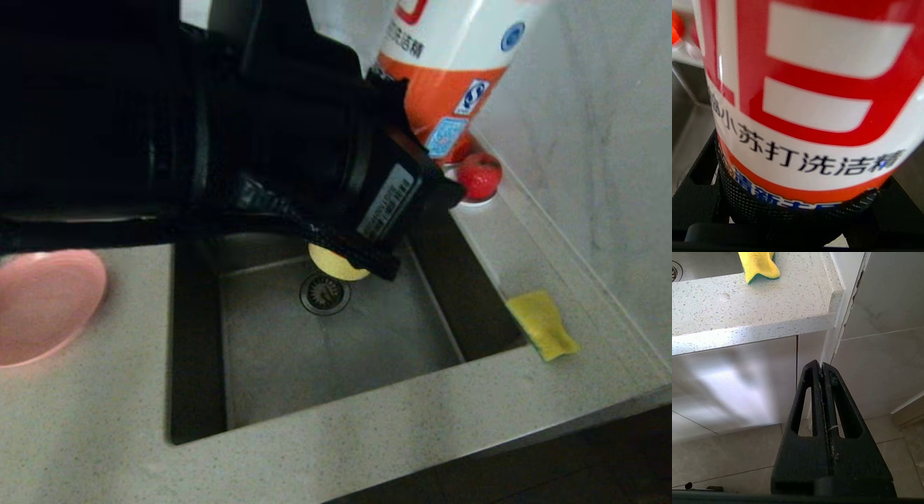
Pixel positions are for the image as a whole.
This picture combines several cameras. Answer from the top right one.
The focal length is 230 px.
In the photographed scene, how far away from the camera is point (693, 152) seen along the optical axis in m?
0.664

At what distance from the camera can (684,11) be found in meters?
0.521

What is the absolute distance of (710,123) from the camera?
70.3 centimetres

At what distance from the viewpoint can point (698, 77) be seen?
55.6 cm

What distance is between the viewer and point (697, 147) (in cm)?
67.1

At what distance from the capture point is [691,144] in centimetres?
67.5

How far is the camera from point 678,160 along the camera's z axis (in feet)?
2.132

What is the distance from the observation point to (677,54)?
533 mm
